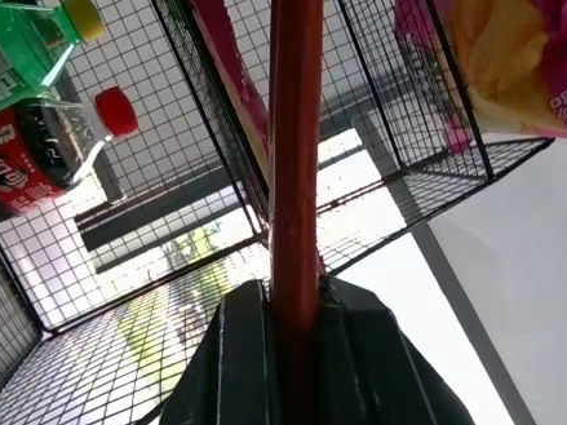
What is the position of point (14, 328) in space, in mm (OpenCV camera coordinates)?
(-199, 86, 353)

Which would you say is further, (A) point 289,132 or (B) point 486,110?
(B) point 486,110

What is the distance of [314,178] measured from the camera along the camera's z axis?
7.8cm

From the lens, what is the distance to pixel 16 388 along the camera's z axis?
0.305 m

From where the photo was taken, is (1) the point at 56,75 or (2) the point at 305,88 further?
(1) the point at 56,75

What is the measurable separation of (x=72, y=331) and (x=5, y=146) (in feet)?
0.670

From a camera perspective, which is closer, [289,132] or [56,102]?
[289,132]

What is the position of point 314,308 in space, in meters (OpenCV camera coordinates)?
(0.005, 0.015, 0.080)

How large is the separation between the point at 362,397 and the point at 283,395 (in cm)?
1.9

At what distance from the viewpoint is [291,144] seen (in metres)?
0.078

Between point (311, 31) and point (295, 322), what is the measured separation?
0.144 feet

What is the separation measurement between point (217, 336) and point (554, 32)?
0.269m

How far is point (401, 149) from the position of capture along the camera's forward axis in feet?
1.522

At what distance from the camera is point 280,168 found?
78mm

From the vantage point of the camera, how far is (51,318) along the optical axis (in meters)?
0.405

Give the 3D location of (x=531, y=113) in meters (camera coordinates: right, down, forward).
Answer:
(0.135, -0.054, 0.294)

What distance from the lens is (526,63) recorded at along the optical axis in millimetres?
287

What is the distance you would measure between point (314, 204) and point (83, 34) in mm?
304

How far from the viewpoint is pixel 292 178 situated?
0.254ft

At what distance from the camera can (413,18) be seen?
0.350m

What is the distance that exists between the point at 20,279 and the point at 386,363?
1.286ft
